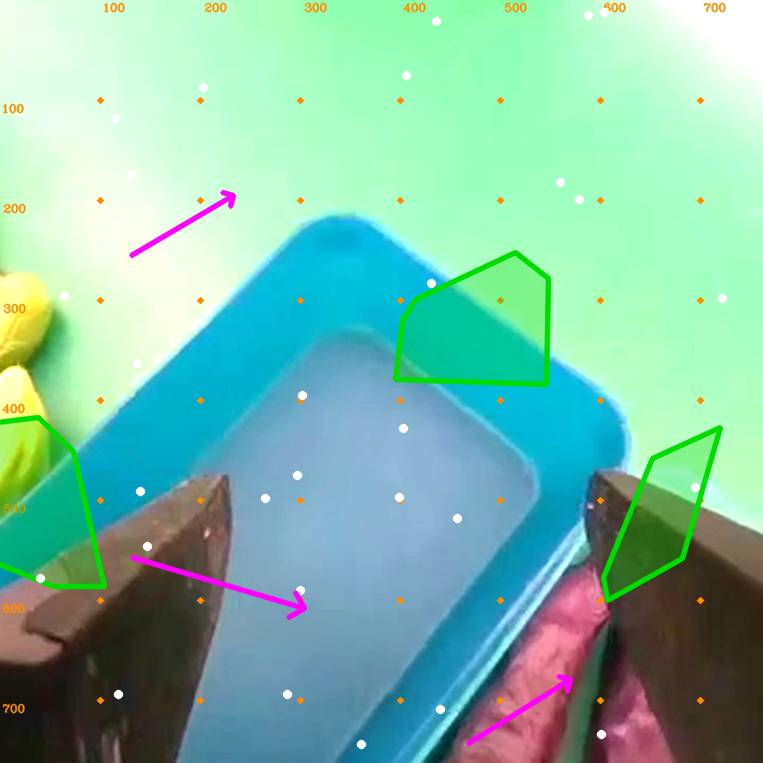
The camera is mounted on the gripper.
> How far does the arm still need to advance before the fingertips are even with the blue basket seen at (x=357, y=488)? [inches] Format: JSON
{"value_in": 5.5}
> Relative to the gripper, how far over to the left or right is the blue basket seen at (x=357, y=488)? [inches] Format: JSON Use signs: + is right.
{"right_in": -0.4}
